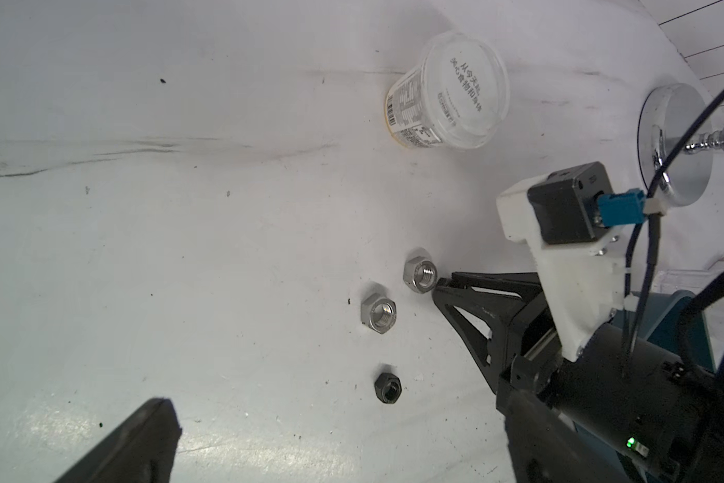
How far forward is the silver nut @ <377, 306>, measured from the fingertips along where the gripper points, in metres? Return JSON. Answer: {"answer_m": 0.141}
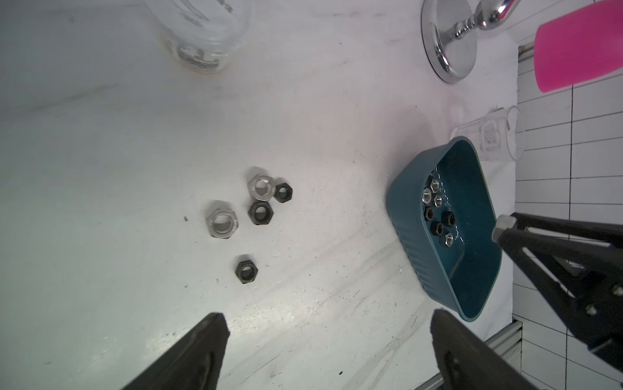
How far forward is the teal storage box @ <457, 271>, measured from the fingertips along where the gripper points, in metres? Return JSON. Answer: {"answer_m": 0.235}
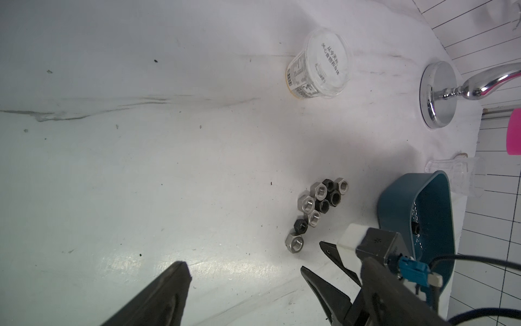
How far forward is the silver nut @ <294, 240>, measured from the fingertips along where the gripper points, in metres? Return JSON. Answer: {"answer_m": 0.128}
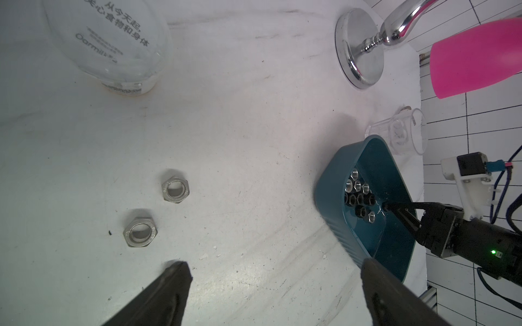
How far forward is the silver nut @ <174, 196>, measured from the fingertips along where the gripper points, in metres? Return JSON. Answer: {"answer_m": 0.093}
